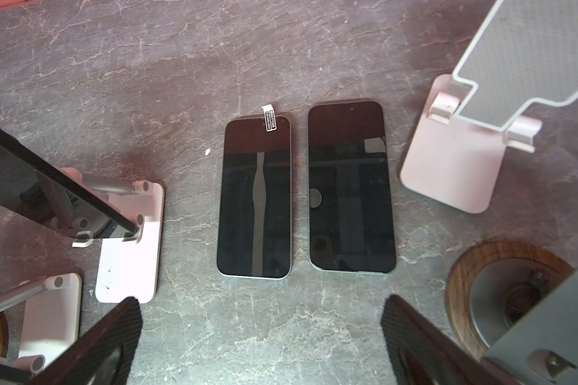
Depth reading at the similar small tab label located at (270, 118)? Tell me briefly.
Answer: 258 mm.
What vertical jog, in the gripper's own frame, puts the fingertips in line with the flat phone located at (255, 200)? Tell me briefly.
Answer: The gripper should go 46 mm down.
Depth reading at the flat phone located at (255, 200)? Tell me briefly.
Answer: 241 mm.
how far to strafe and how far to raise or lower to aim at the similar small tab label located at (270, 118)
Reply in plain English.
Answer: Needs 16 mm right and 15 mm up to point at the similar small tab label located at (270, 118).
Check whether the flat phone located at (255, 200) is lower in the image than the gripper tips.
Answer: No.
